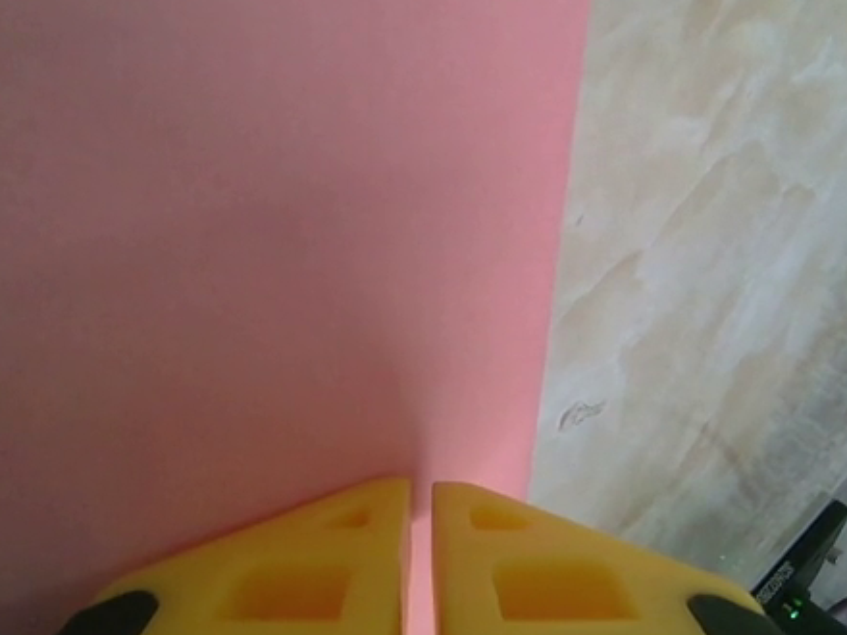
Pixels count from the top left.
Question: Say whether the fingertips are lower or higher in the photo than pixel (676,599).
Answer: higher

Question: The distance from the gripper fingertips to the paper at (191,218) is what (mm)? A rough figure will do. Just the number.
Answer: 54

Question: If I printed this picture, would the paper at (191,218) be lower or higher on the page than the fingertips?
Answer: higher

